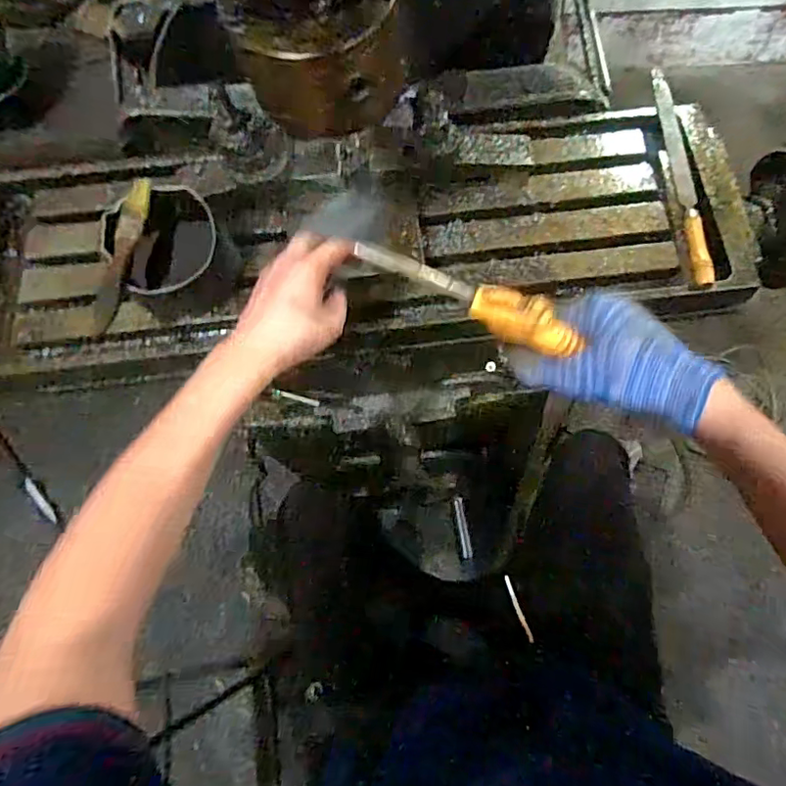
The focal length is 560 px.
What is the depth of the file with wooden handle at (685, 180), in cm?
59.1
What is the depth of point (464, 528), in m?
0.687
